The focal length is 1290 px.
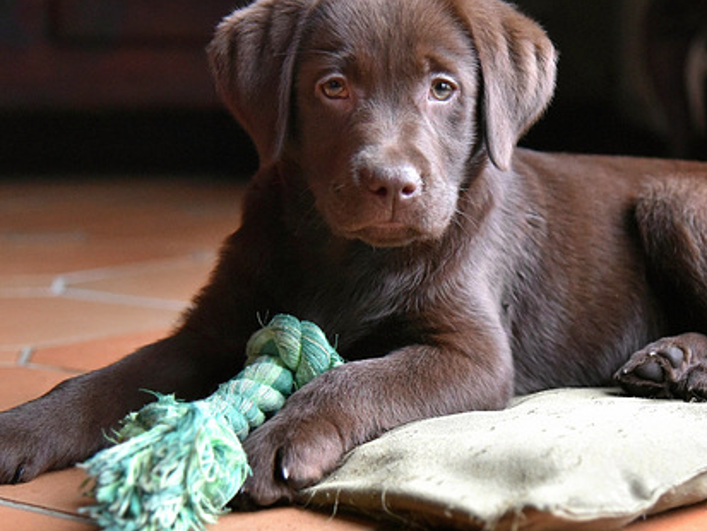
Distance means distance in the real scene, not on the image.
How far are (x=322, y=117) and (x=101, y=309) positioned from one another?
1.54m

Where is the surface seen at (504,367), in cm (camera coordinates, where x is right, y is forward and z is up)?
(28, 235, -19)

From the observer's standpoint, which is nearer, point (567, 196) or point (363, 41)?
point (363, 41)

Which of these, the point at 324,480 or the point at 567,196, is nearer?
the point at 324,480

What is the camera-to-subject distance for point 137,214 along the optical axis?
5.57m

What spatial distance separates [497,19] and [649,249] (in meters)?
0.62

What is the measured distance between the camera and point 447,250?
245cm

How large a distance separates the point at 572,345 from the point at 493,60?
0.63 m

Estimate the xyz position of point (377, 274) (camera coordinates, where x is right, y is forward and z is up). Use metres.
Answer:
(0.04, 2.40, -0.02)

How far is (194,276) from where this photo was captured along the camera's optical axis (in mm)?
4164

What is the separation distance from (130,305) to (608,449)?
2068mm

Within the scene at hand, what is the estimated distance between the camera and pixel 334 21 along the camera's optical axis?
236 cm

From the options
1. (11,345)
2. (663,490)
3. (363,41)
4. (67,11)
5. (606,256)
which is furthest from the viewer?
(67,11)

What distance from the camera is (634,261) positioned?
275cm

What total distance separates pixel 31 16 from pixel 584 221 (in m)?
4.17

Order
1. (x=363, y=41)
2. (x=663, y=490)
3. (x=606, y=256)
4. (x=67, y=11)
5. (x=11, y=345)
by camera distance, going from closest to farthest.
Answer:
1. (x=663, y=490)
2. (x=363, y=41)
3. (x=606, y=256)
4. (x=11, y=345)
5. (x=67, y=11)

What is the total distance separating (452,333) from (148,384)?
1.83 feet

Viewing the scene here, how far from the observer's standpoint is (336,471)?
202cm

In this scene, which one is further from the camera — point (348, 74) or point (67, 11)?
point (67, 11)

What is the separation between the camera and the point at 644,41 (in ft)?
14.8

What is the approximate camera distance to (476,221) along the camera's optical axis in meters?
2.51

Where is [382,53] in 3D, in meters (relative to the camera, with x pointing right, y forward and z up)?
(0.05, 2.31, 0.38)

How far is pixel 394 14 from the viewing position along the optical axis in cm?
236
